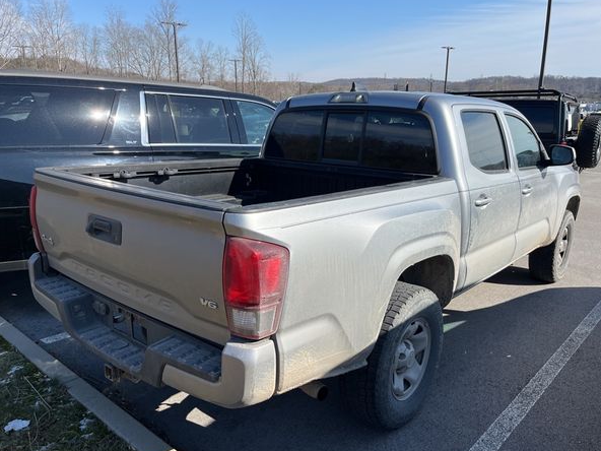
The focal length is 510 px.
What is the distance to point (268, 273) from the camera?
202 centimetres

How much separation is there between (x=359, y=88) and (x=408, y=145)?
98cm

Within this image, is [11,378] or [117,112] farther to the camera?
[117,112]

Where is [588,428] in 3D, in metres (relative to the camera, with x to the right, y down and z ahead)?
(1.75, 1.23, 3.03)

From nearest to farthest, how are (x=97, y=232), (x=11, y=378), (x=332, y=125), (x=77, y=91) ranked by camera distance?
(x=97, y=232), (x=11, y=378), (x=332, y=125), (x=77, y=91)

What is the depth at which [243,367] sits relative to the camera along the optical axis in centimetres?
201

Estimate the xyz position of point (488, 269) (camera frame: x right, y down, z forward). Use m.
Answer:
(1.46, 0.34, 3.89)

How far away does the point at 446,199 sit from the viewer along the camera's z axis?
3.13 metres

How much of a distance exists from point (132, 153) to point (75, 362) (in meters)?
2.28

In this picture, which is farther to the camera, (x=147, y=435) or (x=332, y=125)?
(x=332, y=125)

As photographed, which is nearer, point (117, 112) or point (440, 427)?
point (440, 427)

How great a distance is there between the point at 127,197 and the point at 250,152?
4.24 m

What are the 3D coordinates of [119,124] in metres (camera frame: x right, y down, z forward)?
(-1.84, -1.02, 5.17)

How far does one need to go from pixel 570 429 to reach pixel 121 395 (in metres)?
2.83

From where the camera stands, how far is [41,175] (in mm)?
3034

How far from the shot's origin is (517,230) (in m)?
4.22

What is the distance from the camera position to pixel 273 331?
6.87ft

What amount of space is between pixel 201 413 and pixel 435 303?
1601 mm

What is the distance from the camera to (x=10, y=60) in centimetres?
2507

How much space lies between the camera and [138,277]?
8.05ft

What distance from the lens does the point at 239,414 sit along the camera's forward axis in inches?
125

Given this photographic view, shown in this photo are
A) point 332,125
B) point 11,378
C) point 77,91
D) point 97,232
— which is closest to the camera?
point 97,232

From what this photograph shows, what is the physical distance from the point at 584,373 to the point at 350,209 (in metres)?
2.51
